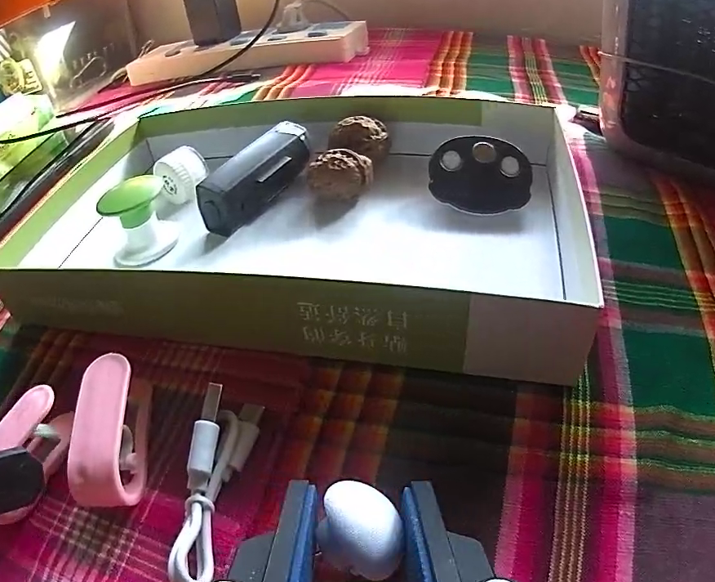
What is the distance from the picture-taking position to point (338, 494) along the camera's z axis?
10.8 cm

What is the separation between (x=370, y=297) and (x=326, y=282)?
13 mm

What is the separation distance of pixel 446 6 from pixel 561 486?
541 mm

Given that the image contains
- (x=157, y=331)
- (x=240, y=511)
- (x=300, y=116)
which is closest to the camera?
(x=240, y=511)

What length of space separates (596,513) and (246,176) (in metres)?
0.190

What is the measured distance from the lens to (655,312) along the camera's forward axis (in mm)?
169

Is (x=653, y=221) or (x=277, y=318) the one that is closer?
(x=277, y=318)

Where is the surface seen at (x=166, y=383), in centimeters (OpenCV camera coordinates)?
(-6.8, 3.1, 16.7)

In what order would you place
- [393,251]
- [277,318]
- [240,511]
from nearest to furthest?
[240,511] < [277,318] < [393,251]

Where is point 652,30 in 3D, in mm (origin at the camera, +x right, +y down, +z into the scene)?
(147, -139, 199)

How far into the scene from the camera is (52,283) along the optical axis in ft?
0.561

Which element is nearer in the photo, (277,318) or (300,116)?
(277,318)

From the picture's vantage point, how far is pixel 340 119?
259 millimetres

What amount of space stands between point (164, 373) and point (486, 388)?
0.367 feet

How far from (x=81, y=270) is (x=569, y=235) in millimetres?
181

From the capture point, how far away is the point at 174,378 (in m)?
0.168

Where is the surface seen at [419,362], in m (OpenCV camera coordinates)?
(0.020, 0.022, 0.155)

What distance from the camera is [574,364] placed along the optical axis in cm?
14.1

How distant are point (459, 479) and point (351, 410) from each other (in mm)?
40

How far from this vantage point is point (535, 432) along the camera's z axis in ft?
0.455

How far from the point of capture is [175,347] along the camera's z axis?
0.585ft

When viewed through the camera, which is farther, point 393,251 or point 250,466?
point 393,251

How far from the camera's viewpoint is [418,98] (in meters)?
0.242
